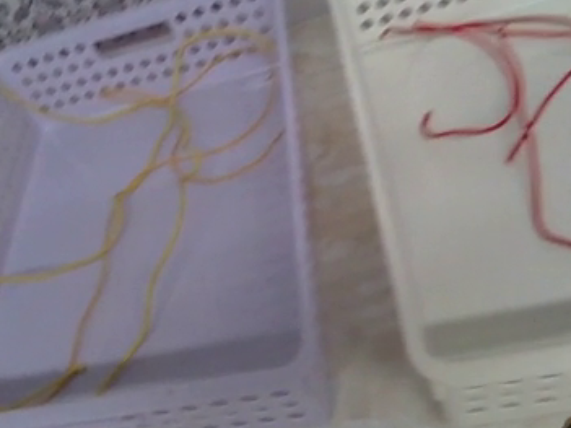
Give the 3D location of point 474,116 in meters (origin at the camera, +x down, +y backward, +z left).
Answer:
(-0.065, -0.439, -0.125)

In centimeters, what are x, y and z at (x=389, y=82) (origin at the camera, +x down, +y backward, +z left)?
(-9.7, -48.1, -7.6)

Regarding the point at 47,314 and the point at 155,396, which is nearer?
the point at 155,396

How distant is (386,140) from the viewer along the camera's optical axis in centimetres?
44.5

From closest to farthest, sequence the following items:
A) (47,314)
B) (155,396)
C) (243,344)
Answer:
1. (155,396)
2. (243,344)
3. (47,314)

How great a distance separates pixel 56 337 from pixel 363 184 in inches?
8.96

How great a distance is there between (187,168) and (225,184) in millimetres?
39

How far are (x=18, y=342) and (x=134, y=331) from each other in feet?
0.286

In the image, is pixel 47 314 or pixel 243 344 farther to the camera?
pixel 47 314

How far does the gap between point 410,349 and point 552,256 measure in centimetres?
14.0

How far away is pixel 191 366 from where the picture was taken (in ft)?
1.227

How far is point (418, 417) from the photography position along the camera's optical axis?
32.6cm

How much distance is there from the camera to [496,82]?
1.487 ft

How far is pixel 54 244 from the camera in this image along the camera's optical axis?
1.538ft

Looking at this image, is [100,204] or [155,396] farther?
[100,204]

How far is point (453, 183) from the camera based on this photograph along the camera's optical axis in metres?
0.408

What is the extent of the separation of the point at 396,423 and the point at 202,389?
107 millimetres

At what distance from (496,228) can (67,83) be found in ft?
1.198

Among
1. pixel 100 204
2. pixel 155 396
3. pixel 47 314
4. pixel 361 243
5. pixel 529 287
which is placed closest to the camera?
pixel 155 396

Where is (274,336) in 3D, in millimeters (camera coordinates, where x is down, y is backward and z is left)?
(71, -372, 7)

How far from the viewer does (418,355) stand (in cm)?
25.8

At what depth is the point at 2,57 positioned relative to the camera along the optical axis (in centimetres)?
51.1

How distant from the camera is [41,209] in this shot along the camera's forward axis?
1.632ft
